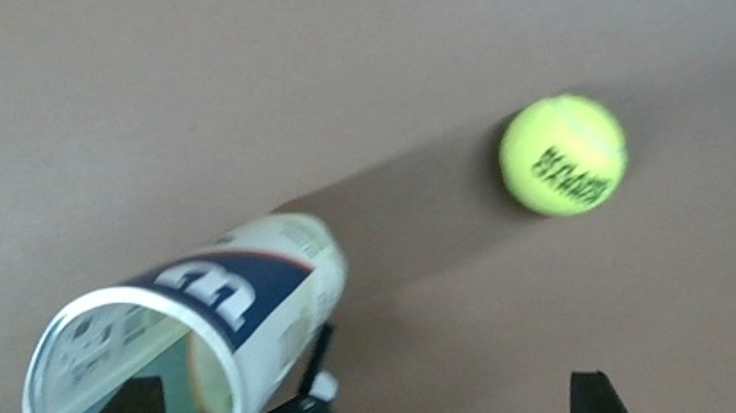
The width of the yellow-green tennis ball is 0.069 m.
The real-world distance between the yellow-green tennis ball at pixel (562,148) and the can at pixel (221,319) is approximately 0.203 m.
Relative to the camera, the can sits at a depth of 0.243 m.
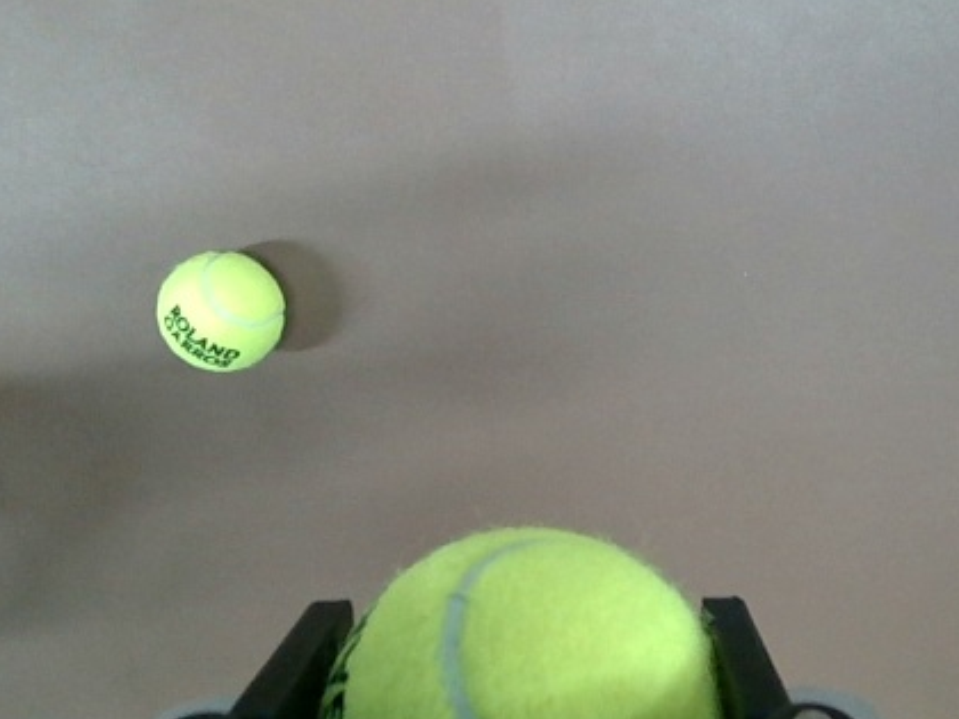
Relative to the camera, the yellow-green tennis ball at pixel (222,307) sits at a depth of 0.475 m.
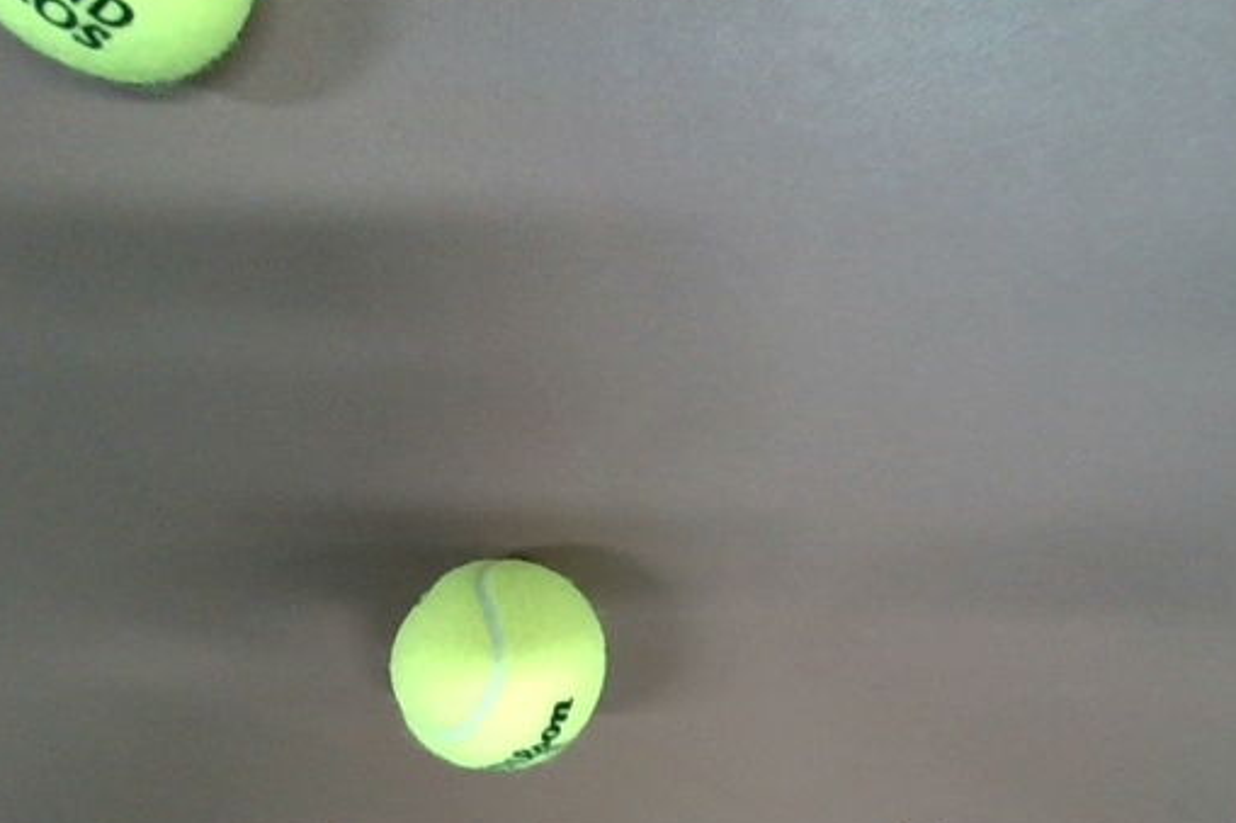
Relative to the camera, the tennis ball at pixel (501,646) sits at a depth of 0.276 m.
